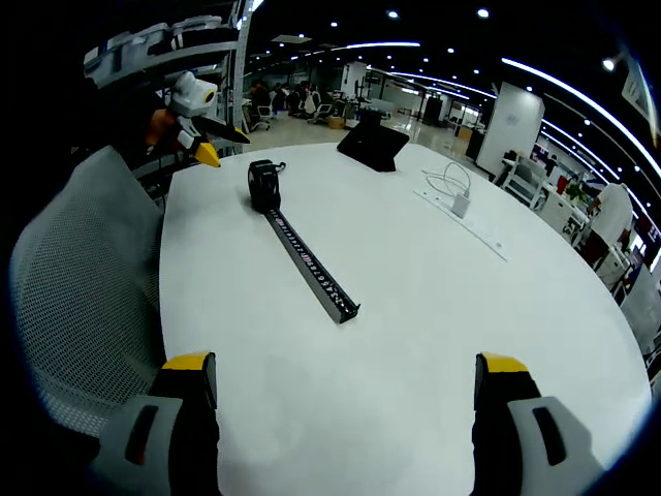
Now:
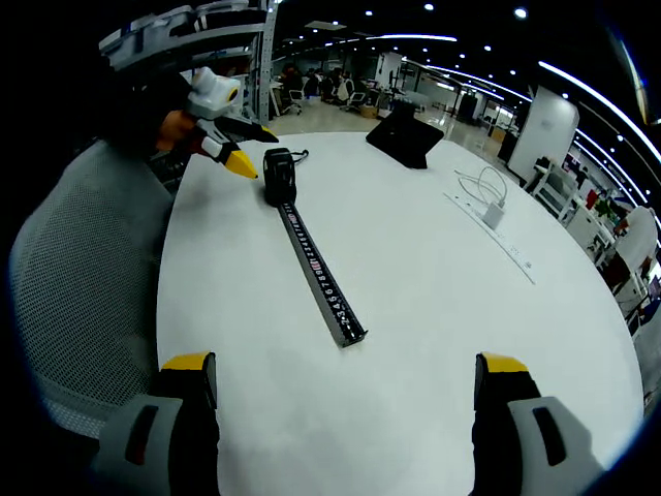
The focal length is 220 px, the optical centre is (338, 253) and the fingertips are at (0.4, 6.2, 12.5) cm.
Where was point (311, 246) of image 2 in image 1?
[300, 244]
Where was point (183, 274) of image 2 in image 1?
[182, 276]
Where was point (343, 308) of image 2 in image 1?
[335, 290]
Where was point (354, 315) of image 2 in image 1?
[346, 295]
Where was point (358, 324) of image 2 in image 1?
[351, 303]
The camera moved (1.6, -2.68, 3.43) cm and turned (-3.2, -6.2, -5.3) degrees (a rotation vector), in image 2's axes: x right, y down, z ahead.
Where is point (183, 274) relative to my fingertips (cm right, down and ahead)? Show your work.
Same point in image 1: (182, 276)
Lens distortion: large, but it has little effect on this depth
With the camera's turn undone = (182, 276) rotated by (3.2, 6.2, 5.3) degrees = (215, 250)
Parallax in x = 215 - 183 = 32 px
Pixels from centre = 215 - 338 = -123 px
Depth = (focal length × move right - pixels from centre × move ahead) / parallax = (220 × 1.6 - (-123) × 3.43) / 32 = (352 - (-421.89)) / 32 = 773.89 / 32 = 24.2 cm
Right of the camera ≈ -21.1 cm
Down from the camera ≈ 2.8 cm
From the fingertips = (right, down, depth) - fingertips = (-21.1, 2.8, 24.2) - (0.4, 6.2, 12.5) = (-21.5, -3.4, 11.7) cm
Would the fingertips close on that exact spot? no
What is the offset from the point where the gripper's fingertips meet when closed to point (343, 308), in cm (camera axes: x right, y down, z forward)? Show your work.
Same point in image 1: (335, 290)
Lens distortion: small
With the camera's turn undone = (335, 290) rotated by (3.2, 6.2, 5.3) degrees = (356, 278)
Parallax in y = 278 - 308 = -30 px
Pixels from centre = 278 - 253 = 25 px
Depth = (focal length × move down - pixels from centre × move ahead) / parallax = (220 × (-2.68) - 25 × 3.43) / (-30) = (-589.6 - 85.75) / (-30) = -675.35 / (-30) = 22.5 cm
Right of the camera = (x - centre x) × depth / focal length = (343 - 338) × 22.5 / 220 = 0.5 cm
Down from the camera = (y - centre y) × depth / focal length = (308 - 253) × 22.5 / 220 = 5.6 cm
From the fingertips = (right, down, depth) - fingertips = (0.5, 5.6, 22.5) - (0.4, 6.2, 12.5) = (0.1, -0.6, 10.0) cm
Would the fingertips close on that exact spot? no
